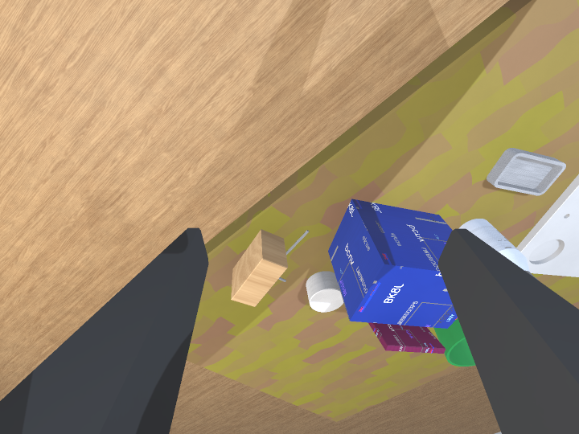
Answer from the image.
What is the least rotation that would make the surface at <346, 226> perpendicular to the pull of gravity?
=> Approximately 90°.
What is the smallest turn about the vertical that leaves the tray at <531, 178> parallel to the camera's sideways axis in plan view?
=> Approximately 14°.
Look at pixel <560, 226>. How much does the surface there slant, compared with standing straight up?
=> Approximately 90°.
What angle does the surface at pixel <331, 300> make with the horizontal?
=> Approximately 0°.
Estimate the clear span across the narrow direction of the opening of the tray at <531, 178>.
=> Approximately 35 mm.
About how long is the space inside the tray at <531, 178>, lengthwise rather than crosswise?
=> Approximately 65 mm.
